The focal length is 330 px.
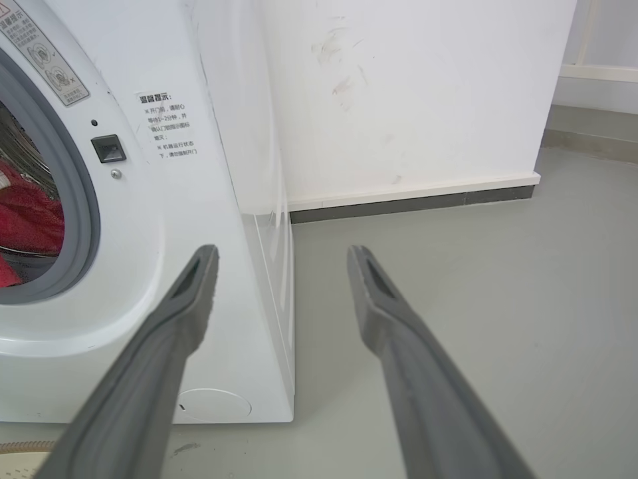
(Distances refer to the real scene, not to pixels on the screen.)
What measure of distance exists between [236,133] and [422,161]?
705mm

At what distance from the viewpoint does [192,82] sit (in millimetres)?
211

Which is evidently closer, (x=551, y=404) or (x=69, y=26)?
(x=69, y=26)

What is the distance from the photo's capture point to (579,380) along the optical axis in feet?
1.872

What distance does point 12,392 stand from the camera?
44.3cm

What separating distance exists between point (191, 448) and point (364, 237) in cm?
62.4

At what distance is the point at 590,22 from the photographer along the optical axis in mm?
1111

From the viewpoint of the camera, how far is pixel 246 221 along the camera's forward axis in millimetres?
302

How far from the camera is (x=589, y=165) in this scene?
1088 millimetres

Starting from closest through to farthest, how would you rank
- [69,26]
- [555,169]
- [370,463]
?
[69,26], [370,463], [555,169]

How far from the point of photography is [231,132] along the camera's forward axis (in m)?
0.275

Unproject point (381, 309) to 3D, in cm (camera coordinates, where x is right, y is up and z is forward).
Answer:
(1.5, -1.8, 8.7)

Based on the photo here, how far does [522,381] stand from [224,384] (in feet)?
1.582

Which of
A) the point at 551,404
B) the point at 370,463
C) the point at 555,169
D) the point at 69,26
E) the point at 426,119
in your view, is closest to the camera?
the point at 69,26

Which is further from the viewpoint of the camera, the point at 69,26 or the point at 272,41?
the point at 272,41

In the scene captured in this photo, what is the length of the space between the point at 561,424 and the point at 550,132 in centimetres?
103.9

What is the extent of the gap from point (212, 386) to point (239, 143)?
33.3 centimetres

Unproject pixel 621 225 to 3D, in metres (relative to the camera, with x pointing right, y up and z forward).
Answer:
(0.726, 0.033, 0.859)

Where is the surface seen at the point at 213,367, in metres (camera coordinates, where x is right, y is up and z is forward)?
(-0.136, -0.165, 0.411)

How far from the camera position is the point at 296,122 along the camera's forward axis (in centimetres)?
82.6

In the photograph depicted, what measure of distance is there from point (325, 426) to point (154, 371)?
541mm

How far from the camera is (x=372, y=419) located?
21.19 inches

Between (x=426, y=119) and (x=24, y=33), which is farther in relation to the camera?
(x=426, y=119)
